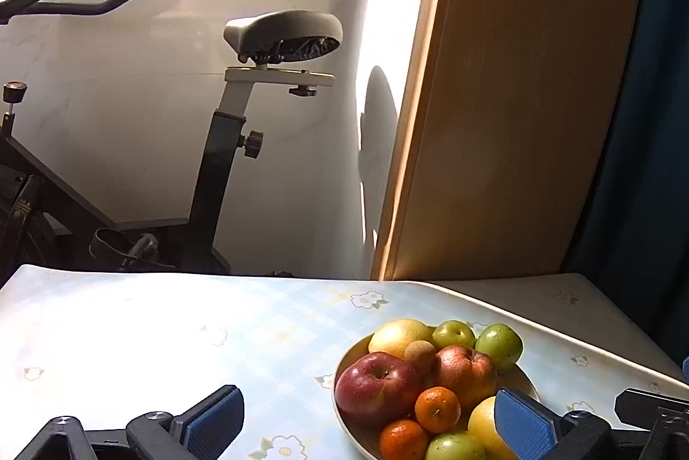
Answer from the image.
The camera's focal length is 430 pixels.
Not the length, the width: how wide is the dark red shiny apple at (380,389)? (Unit: centimeters) Answer in a sentence.
To fit around the dark red shiny apple at (380,389), the fingers should spread 7.0 centimetres.
The small orange fruit at (402,441) is how far from the camera? (Unit: centimeters) Answer in a sentence.
The distance between the lens and the small orange fruit at (402,441) is 32.2 centimetres.
